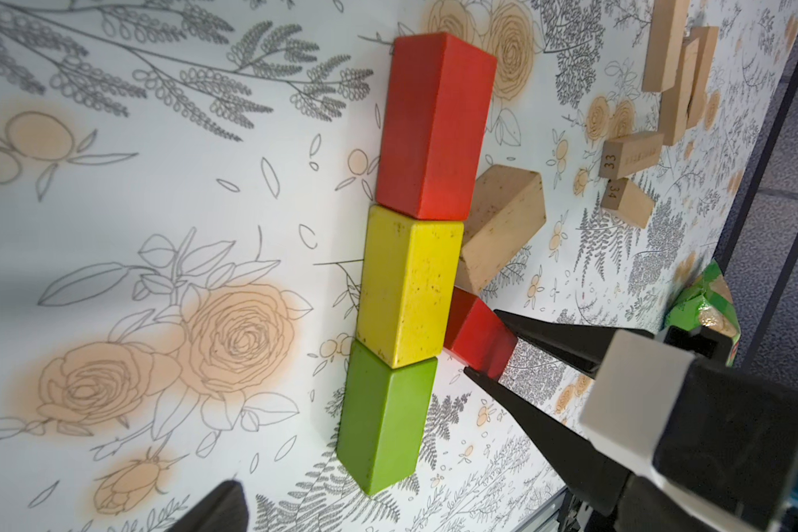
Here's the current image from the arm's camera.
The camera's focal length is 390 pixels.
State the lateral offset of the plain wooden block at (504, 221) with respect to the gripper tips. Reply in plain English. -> The lateral move that lines the hand up with the plain wooden block at (504, 221) is 36 mm to the right.
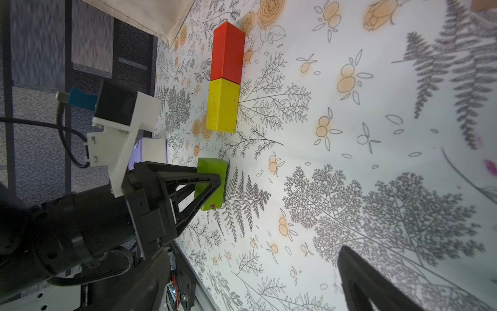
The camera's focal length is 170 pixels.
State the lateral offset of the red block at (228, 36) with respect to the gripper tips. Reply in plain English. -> The lateral move that lines the hand up with the red block at (228, 36) is 29 mm to the left.
